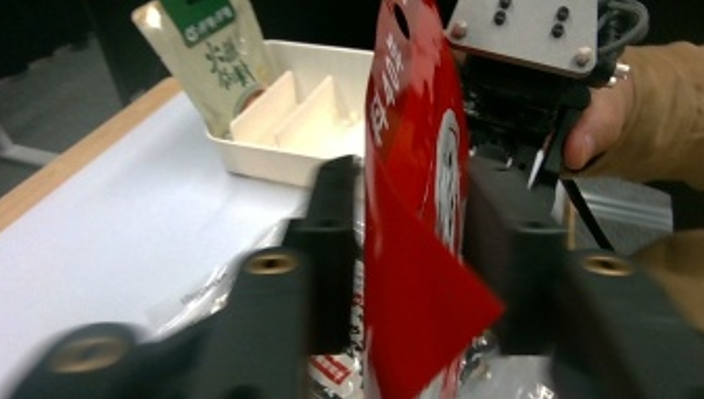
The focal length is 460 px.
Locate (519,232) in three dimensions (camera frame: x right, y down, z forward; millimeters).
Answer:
(30, 6, 80)

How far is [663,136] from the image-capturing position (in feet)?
0.964

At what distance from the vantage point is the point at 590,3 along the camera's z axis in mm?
169

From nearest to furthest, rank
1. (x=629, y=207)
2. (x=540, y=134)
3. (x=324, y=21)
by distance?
(x=540, y=134) < (x=324, y=21) < (x=629, y=207)

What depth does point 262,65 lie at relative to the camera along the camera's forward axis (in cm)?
51.2

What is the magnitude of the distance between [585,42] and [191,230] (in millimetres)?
369

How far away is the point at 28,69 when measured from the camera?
2.211m

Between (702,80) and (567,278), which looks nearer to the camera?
(567,278)

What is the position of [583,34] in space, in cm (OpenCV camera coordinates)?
(9.0, -6.4, 17.1)

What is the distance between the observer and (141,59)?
4.736 feet

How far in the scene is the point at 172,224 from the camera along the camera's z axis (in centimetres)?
44.4

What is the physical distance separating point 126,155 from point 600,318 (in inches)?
22.09

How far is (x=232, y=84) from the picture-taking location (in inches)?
18.86

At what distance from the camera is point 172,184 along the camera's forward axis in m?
0.491

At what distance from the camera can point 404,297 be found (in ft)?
0.245

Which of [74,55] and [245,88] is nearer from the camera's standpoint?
[245,88]

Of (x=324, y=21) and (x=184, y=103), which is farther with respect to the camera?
(x=324, y=21)

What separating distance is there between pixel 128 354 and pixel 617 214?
64.31 inches

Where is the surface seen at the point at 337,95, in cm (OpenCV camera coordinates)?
(-1.6, -11.9, 52.3)

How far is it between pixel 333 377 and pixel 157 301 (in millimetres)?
168

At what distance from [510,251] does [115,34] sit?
5.198 feet

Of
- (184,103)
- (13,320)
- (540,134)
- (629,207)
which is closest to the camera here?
(540,134)

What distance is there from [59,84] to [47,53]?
0.225 metres
